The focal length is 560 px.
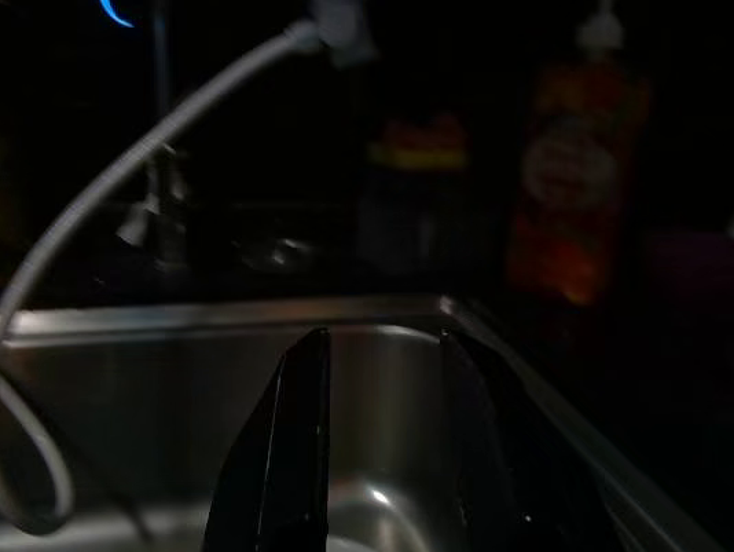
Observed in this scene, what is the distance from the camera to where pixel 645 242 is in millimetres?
469

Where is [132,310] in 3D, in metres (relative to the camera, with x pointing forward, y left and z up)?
(0.458, 0.199, -0.029)

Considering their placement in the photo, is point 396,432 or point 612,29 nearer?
point 612,29

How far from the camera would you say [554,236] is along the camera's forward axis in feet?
1.579

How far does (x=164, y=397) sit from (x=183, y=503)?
10.6 centimetres

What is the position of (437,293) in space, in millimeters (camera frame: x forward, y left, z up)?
(527, -66, -17)

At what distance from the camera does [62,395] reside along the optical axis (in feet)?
1.444

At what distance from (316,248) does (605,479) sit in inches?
13.10

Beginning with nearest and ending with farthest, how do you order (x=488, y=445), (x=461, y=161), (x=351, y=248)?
(x=488, y=445) < (x=461, y=161) < (x=351, y=248)

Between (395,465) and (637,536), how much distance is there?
25.4 cm

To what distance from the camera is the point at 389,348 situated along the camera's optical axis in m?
0.502

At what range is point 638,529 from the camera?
11.72 inches

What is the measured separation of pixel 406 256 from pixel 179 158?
0.225 metres

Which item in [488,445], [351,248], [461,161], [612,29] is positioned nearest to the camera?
[488,445]

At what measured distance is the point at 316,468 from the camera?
0.072 m

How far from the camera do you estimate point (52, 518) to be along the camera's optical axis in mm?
357

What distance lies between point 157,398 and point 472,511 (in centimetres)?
43.5

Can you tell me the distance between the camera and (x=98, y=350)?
44.0cm

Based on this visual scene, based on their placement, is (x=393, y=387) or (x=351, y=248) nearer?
(x=393, y=387)

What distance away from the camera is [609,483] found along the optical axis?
0.320 metres

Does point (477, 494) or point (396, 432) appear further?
point (396, 432)

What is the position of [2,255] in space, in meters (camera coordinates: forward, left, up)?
(0.443, 0.305, 0.017)

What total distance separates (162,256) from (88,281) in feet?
0.220
